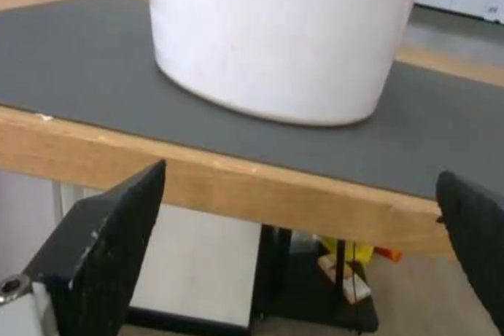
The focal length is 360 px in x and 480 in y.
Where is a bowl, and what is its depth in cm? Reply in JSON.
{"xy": [273, 29], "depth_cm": 21.5}
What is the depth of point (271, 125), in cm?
24.3
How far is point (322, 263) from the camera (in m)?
1.429
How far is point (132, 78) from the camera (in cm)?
26.3
